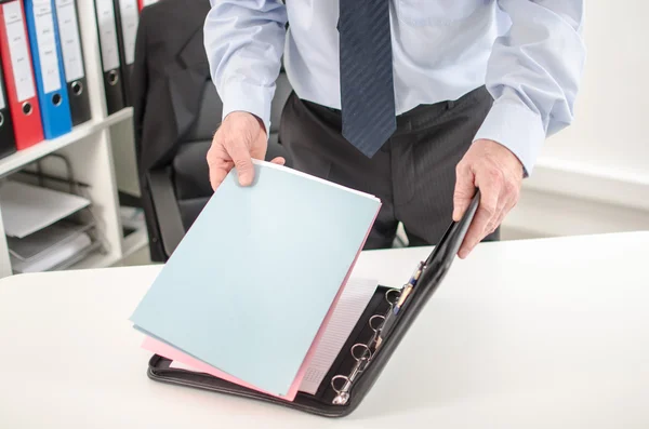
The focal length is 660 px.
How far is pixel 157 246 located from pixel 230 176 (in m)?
0.80

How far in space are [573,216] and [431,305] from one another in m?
1.40

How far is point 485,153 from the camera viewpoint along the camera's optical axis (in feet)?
3.00

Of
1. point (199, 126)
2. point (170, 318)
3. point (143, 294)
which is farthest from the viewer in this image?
point (199, 126)

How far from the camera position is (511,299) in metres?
1.07

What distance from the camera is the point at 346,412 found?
2.81 ft

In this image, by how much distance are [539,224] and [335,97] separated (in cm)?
136

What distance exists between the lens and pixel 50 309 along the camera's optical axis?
1.07m

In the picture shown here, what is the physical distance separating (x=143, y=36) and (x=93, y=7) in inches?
12.0

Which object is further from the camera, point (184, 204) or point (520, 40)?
point (184, 204)

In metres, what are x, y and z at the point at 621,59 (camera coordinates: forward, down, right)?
(1.98, -0.46, 0.89)

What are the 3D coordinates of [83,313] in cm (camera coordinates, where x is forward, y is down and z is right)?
(106, 16, -38)

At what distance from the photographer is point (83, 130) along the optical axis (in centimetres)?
187

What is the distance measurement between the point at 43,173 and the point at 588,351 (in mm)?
1741

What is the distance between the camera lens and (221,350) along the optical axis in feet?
2.79

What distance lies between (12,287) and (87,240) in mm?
932

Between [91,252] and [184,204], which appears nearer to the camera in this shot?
[184,204]

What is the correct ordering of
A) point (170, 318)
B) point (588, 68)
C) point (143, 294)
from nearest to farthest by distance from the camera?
point (170, 318) < point (143, 294) < point (588, 68)

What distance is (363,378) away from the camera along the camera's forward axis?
0.87 meters

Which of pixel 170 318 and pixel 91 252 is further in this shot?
pixel 91 252

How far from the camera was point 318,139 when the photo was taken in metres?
1.32

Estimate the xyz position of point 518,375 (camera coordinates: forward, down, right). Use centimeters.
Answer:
(92, 22, 27)

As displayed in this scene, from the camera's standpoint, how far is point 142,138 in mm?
1664
